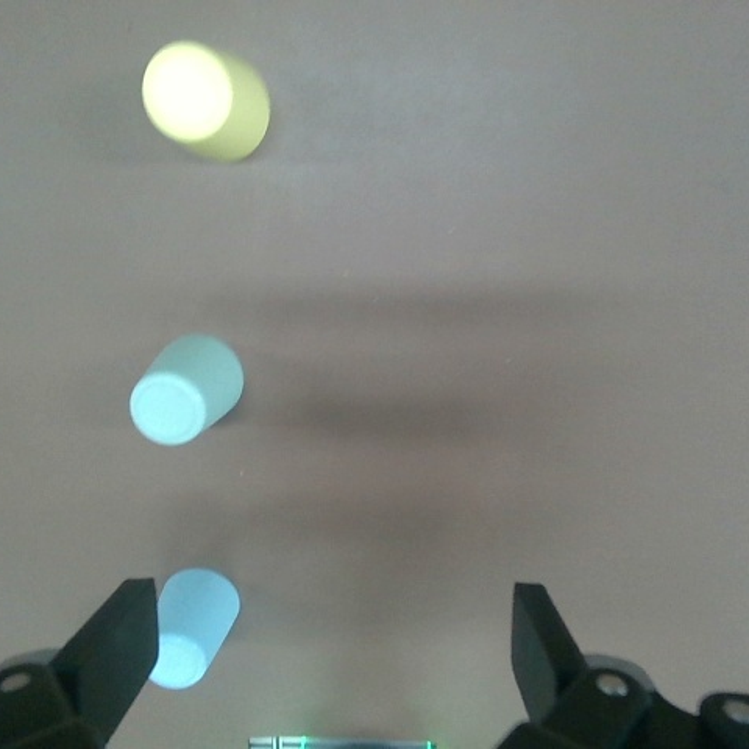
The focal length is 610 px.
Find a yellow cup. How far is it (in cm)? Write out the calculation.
Location: (206, 100)
Edge pixels: (188, 147), (223, 53)
Apparent size = sqrt((223 - 188)^2 + (147 - 53)^2) = 100 px
Physical size: about 6.2 cm
Distance from the camera = focal length * physical size / apparent size = 610 * 6.2 / 100 = 37.8 cm
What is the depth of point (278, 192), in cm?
47.2
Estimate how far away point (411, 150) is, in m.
0.462
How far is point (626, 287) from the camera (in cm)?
49.3
